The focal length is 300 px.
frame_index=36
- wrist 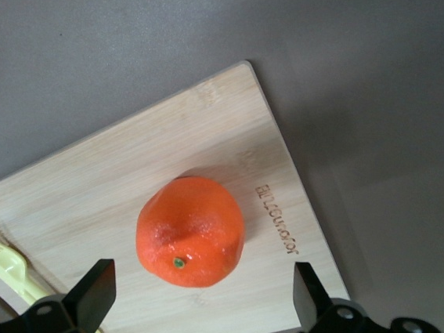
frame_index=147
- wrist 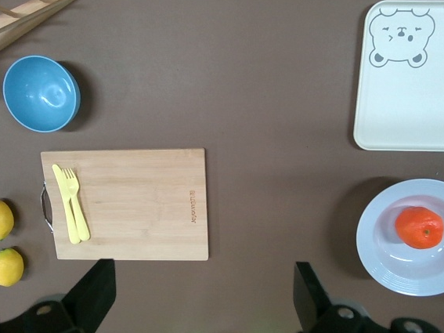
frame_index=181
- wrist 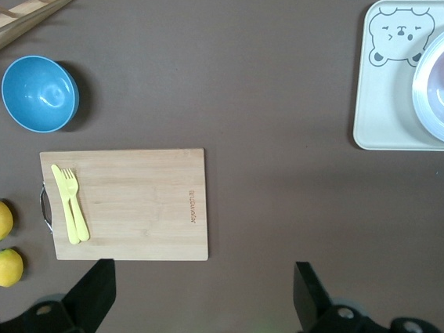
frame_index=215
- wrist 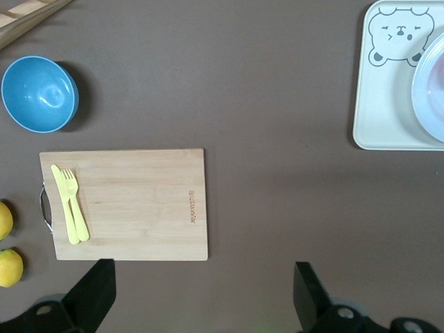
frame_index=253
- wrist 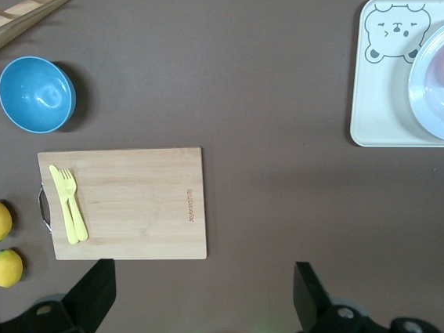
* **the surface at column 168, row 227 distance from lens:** 631 mm
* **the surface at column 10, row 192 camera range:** 641 mm
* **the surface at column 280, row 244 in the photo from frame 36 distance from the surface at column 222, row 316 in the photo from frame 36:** 104 mm
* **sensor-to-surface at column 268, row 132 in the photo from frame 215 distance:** 589 mm
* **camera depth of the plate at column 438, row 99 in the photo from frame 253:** 559 mm
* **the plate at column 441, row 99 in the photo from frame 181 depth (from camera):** 558 mm
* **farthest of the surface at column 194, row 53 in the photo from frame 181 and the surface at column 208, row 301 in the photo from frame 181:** the surface at column 208, row 301 in the photo from frame 181
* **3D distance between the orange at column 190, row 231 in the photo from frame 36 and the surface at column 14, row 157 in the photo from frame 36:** 176 mm
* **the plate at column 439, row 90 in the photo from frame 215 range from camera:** 555 mm
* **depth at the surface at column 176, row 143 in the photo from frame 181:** 601 mm
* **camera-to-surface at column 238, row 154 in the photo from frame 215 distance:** 601 mm
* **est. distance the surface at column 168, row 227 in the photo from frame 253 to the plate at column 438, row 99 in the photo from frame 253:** 578 mm
